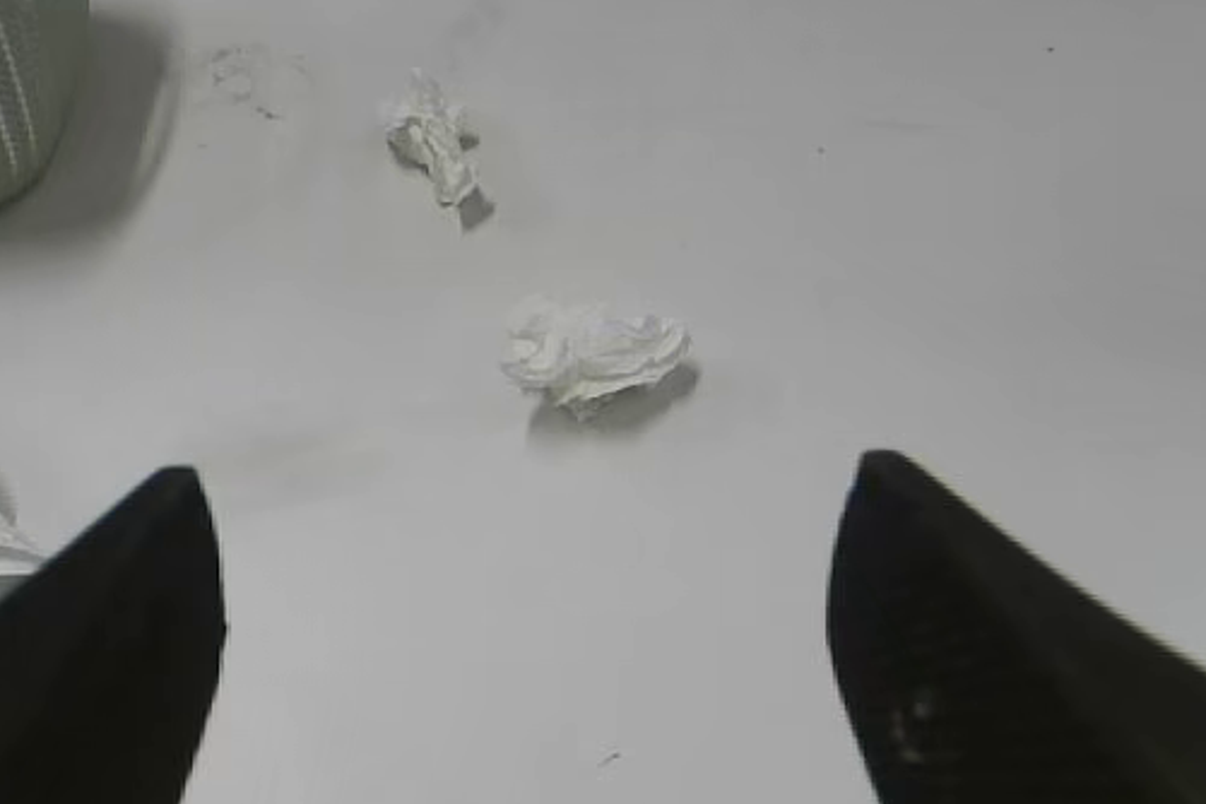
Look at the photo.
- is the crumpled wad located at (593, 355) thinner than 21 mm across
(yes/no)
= no
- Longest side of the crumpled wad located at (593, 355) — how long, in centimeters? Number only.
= 5.2
